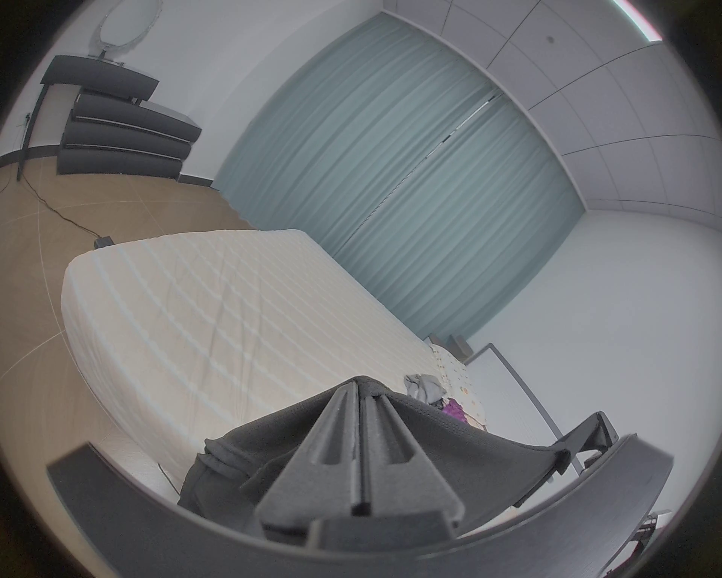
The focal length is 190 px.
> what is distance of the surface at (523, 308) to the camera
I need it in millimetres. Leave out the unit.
1600
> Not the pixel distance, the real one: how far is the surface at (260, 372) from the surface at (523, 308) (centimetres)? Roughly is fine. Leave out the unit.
222
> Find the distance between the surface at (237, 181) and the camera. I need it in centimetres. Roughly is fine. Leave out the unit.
170
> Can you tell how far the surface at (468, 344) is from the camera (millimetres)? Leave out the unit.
1931
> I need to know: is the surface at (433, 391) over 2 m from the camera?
no
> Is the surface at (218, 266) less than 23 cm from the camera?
no
